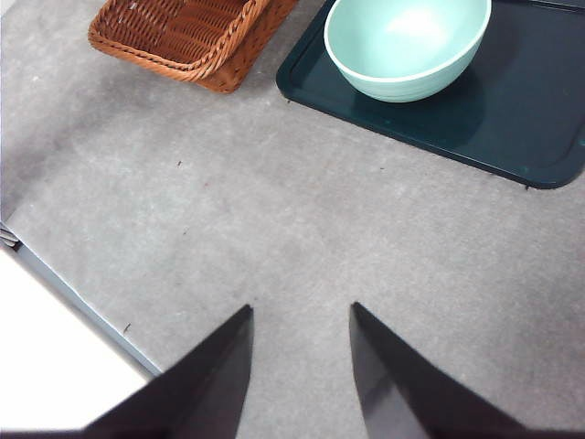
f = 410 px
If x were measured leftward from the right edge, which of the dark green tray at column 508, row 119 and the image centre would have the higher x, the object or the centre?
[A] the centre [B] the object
A
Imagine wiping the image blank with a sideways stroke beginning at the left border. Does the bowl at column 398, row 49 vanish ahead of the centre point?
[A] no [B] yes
A
